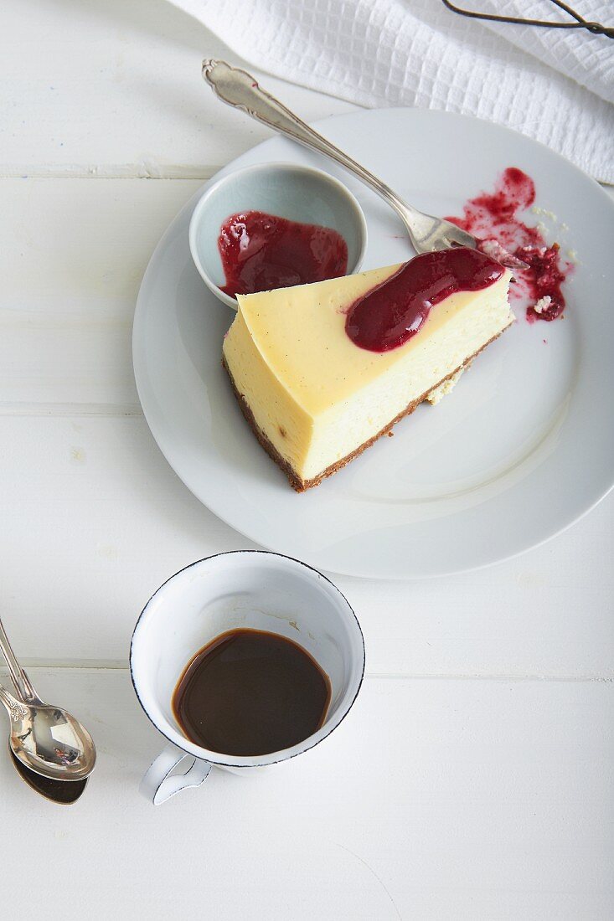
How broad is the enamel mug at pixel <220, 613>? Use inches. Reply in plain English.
Maybe 3.2 inches.

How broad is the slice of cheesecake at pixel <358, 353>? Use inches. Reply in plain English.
Maybe 2.6 inches.

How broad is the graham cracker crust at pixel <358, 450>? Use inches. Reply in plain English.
Maybe 2.7 inches.

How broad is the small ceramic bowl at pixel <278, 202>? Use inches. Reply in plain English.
Maybe 2.9 inches.

